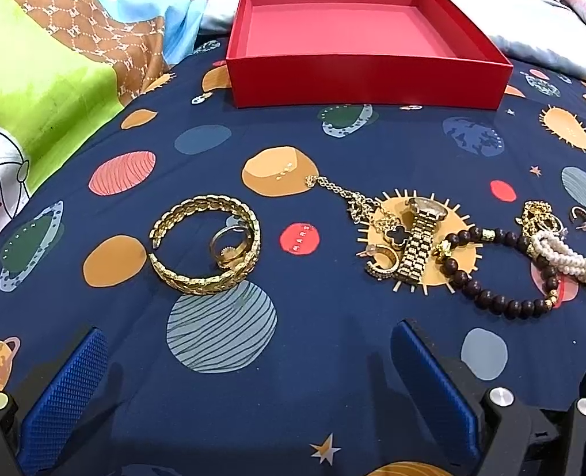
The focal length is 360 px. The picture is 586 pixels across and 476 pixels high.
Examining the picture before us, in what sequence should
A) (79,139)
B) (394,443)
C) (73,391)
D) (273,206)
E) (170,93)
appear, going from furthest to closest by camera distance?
1. (170,93)
2. (79,139)
3. (273,206)
4. (394,443)
5. (73,391)

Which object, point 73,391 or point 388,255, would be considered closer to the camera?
point 73,391

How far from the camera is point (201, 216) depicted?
187 millimetres

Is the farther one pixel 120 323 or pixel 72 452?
pixel 120 323

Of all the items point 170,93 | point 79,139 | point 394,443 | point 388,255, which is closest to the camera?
point 394,443

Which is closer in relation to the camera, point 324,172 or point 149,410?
point 149,410

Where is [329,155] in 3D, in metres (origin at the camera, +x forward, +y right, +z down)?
(0.224, 0.024, -0.053)

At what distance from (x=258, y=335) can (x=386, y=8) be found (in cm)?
44.3

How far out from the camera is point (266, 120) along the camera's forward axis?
255 mm

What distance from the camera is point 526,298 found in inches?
5.86

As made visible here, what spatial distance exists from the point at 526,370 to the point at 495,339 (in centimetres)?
2.2

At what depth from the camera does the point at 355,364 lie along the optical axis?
5.22 inches

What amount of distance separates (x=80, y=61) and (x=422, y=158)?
0.299 metres

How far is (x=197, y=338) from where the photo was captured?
0.139 m

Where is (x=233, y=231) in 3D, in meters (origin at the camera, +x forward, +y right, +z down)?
(0.179, -0.030, -0.003)

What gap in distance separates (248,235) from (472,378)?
0.412 feet

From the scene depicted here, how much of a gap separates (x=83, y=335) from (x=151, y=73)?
33.2 centimetres

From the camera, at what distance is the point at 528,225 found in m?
0.178

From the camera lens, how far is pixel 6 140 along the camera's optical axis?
18.0 cm

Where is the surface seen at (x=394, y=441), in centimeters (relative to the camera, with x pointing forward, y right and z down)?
(11.0, 3.9, 7.4)

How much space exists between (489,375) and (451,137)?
17.5 cm

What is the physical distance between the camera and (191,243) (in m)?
0.175

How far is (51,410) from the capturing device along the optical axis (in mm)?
67
